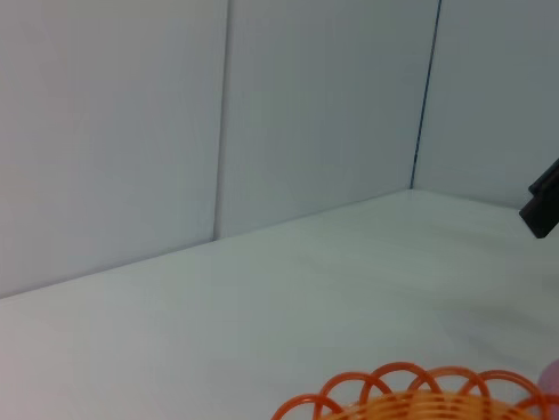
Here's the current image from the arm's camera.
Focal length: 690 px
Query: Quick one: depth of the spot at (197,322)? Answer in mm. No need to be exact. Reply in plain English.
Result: The camera is separated from the spot at (197,322) by 458 mm.
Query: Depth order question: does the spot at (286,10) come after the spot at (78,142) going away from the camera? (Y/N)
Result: Y
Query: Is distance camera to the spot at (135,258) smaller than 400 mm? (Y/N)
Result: N
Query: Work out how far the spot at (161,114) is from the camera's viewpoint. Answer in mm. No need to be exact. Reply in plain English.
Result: The z-distance from the camera to the spot at (161,114) is 534 mm.
